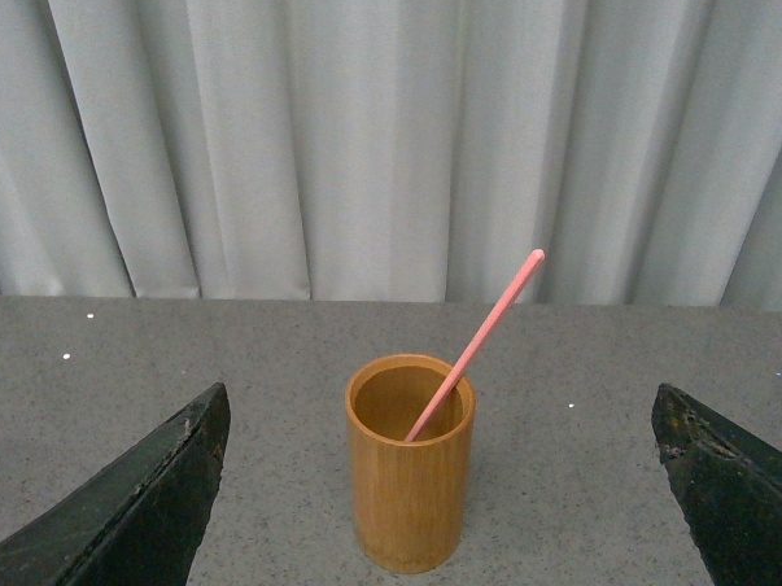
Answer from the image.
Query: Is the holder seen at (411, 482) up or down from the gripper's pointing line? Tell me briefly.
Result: It's down.
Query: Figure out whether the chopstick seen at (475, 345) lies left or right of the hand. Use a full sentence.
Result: For alignment with the chopstick seen at (475, 345), the direction of travel is right.
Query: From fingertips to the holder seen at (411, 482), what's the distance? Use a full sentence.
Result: The Euclidean distance from the gripper fingertips to the holder seen at (411, 482) is 225 millimetres.
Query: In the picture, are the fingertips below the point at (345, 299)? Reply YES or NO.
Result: YES.
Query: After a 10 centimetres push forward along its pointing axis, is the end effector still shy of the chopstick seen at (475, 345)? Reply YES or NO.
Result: YES
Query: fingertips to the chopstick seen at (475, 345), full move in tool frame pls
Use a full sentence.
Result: Go 45 millimetres to the right, 123 millimetres down and 179 millimetres forward.
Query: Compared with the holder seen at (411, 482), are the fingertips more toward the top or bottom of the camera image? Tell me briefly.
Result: The fingertips are closer to the top edge than the holder seen at (411, 482).
